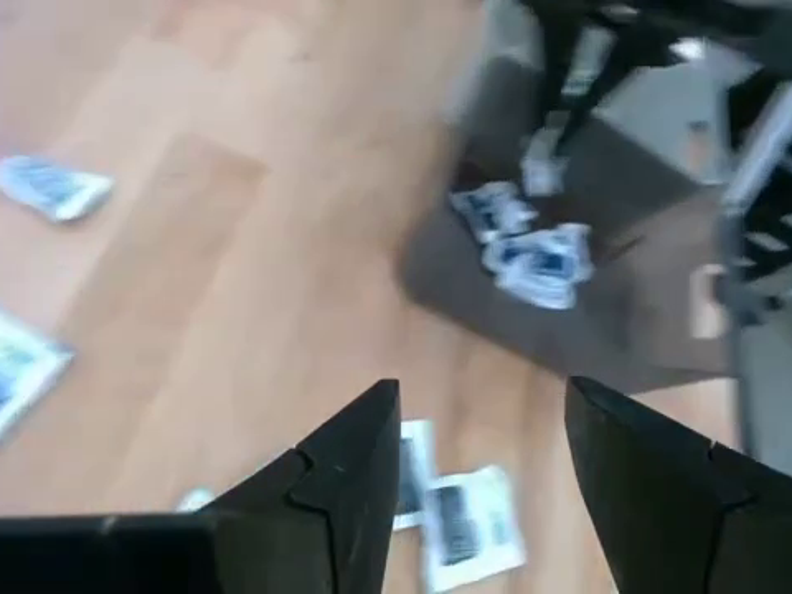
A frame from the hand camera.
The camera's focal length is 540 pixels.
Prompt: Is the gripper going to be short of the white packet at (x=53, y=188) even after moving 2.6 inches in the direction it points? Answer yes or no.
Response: yes

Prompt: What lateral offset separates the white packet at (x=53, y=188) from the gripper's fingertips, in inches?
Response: 7.2 inches left

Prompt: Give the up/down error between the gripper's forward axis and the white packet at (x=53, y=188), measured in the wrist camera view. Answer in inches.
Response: 0.8 inches up

